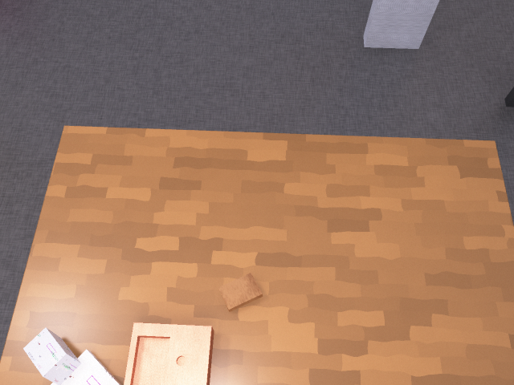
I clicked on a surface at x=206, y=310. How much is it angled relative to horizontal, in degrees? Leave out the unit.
0

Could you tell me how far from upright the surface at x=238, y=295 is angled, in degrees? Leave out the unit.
68

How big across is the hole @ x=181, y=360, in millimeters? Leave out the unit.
15

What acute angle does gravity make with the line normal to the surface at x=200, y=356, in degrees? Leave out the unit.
0

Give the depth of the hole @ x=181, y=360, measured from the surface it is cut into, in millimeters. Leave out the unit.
8

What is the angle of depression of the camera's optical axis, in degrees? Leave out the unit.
63

